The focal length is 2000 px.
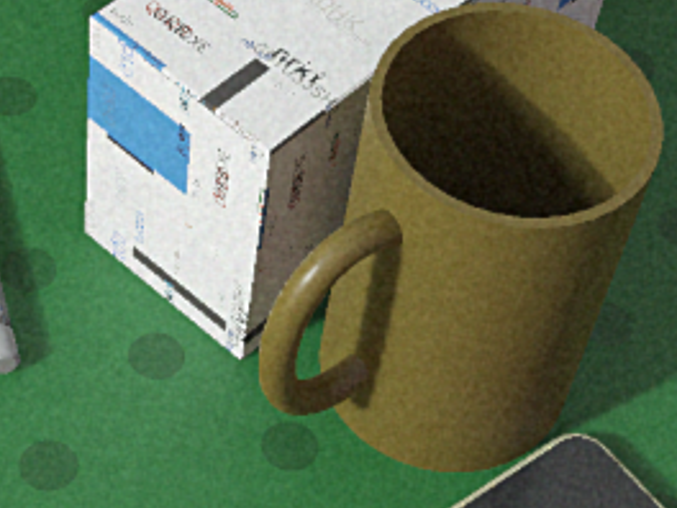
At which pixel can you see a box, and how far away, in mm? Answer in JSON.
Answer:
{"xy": [306, 26], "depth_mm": 544}

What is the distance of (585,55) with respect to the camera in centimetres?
53.1

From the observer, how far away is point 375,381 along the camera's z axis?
0.55 metres

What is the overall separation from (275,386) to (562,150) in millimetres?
107

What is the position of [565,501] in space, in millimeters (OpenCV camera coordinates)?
(64, 70, 564)

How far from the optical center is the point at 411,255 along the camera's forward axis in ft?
1.66

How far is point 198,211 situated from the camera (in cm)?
55.7

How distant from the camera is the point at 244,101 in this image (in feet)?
1.72

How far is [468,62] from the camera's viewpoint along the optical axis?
1.780 feet

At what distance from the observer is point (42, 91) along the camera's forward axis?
2.113 feet

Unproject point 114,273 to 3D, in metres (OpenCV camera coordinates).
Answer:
(-0.068, 0.006, 0.604)

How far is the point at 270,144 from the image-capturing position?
0.52 m

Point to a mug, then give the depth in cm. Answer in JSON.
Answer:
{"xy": [450, 275], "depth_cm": 50.4}
